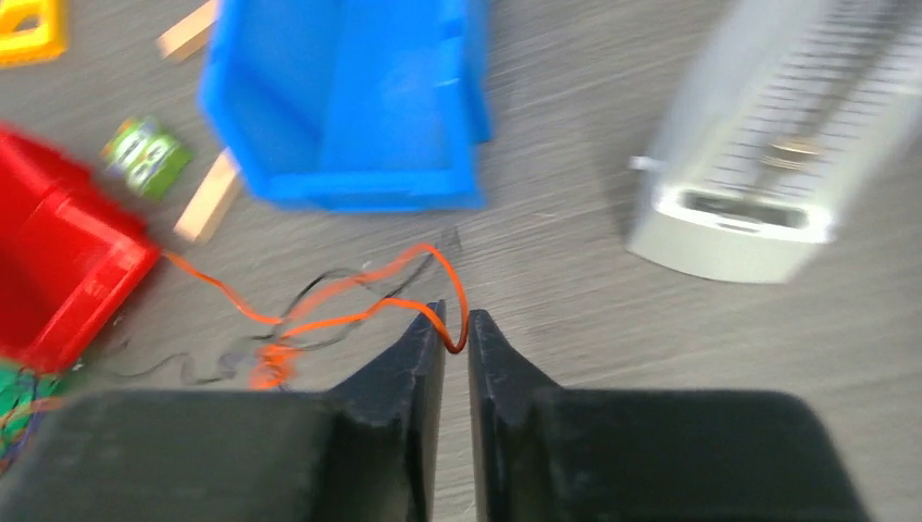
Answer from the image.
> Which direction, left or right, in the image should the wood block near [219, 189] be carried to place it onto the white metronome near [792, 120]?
right
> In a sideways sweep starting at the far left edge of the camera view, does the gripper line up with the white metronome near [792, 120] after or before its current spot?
after
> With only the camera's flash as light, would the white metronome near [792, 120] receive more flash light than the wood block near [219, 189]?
yes
